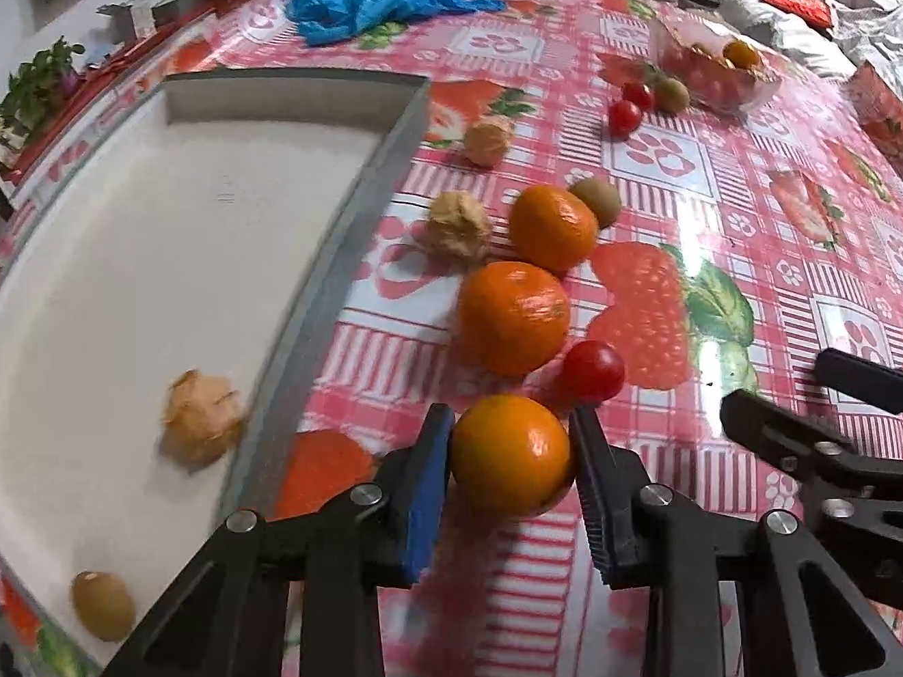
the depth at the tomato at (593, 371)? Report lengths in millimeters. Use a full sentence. From the lens, the tomato at (593, 371) is about 139 mm away.
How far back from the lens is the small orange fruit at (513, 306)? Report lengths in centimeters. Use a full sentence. Measured from the camera, the small orange fruit at (513, 306) is 13.0 cm away.
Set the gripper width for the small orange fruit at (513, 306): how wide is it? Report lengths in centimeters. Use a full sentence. The real-world width of the small orange fruit at (513, 306) is close to 3.7 cm.
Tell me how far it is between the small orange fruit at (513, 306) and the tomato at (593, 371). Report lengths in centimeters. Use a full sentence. The direct distance between the small orange fruit at (513, 306) and the tomato at (593, 371) works out to 3.6 cm.
